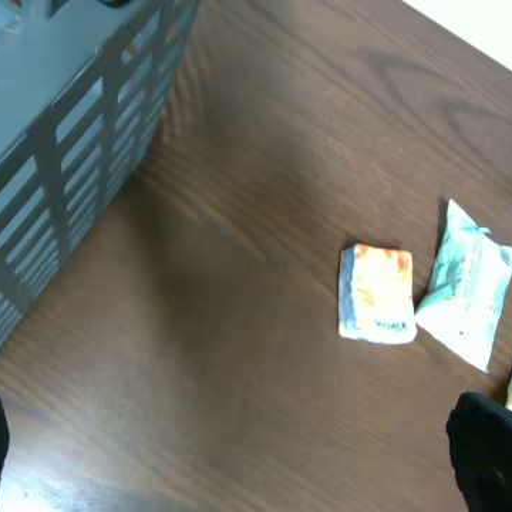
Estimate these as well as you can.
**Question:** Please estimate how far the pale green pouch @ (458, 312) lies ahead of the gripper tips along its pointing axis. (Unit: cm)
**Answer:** about 24 cm

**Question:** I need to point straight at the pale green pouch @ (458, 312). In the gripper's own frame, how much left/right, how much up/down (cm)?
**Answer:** 19 cm right; 13 cm down

